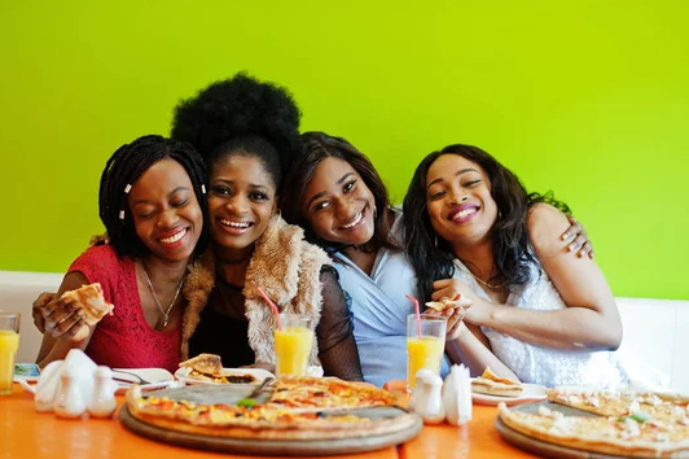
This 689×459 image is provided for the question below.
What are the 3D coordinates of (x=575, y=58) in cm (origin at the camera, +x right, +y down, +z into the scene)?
(89, -66, 317)

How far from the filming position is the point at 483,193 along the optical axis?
278 centimetres

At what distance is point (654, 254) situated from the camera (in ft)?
10.6

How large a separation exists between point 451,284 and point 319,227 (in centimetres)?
49

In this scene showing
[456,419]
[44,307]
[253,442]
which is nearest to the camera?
[253,442]

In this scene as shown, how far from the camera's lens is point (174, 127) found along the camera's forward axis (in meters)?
2.73

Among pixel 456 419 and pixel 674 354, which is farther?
pixel 674 354

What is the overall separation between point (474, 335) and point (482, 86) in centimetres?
101

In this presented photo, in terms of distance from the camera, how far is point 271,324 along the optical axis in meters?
2.39

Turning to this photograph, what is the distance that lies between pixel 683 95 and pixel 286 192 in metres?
1.62

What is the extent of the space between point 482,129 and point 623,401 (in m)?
1.67

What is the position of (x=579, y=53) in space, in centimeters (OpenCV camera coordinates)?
(90, -68, 317)

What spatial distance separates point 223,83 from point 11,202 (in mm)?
1065

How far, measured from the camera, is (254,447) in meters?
1.24

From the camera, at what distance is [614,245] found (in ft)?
10.6

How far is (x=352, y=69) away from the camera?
10.4 ft

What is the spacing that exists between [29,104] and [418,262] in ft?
5.30

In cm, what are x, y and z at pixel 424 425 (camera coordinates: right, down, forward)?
(15, 36, 152)

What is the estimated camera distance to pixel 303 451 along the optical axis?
124cm

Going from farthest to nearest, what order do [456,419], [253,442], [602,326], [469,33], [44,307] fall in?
[469,33], [602,326], [44,307], [456,419], [253,442]

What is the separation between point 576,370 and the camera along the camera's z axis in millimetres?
2701

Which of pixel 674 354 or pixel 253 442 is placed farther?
pixel 674 354

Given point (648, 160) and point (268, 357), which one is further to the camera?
point (648, 160)
